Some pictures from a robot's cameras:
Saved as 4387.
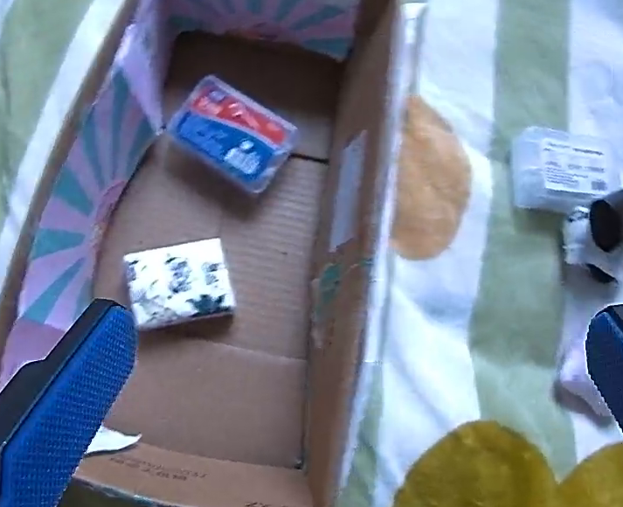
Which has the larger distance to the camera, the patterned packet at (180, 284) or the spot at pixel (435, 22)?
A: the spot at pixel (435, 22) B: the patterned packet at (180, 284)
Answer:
A
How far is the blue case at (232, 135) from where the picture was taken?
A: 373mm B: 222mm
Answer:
A
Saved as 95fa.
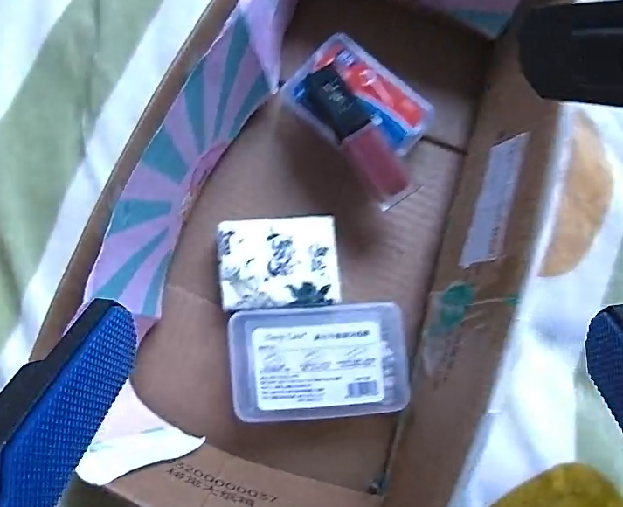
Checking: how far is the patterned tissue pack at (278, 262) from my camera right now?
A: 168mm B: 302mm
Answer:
B
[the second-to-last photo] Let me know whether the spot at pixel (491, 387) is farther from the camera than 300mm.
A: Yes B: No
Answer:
A
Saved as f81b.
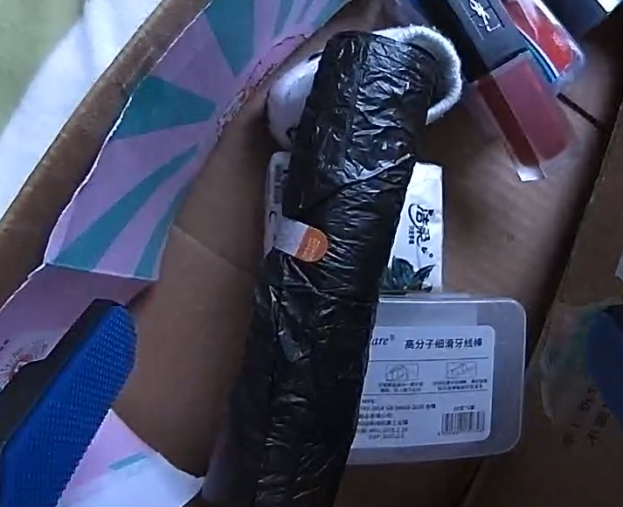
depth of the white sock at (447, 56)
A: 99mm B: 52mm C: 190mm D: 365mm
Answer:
C
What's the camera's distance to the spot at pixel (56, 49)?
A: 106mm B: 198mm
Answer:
B
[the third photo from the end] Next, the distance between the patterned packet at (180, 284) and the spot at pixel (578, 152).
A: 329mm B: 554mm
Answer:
A
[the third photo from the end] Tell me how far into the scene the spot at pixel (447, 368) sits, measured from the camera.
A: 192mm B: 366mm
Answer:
B
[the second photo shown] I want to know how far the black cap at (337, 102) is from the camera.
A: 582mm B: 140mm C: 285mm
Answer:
C
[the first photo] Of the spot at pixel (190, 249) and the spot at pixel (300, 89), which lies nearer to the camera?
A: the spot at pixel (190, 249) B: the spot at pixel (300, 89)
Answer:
A
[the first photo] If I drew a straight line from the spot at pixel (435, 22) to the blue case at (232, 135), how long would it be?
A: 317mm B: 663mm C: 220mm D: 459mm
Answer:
C
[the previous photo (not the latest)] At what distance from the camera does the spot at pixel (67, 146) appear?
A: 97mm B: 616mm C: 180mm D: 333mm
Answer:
D
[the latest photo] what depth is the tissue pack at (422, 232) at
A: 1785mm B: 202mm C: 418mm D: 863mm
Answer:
B
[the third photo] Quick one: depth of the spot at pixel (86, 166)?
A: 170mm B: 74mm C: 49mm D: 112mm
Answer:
D
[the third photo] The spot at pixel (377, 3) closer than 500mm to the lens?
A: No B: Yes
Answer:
B
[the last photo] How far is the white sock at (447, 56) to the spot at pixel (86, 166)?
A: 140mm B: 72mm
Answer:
A
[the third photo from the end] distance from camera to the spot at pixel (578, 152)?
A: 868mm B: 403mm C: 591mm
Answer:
B
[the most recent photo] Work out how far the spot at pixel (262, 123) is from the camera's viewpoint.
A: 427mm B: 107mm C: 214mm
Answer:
C
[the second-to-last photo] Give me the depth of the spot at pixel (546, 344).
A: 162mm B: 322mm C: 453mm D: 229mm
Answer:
B
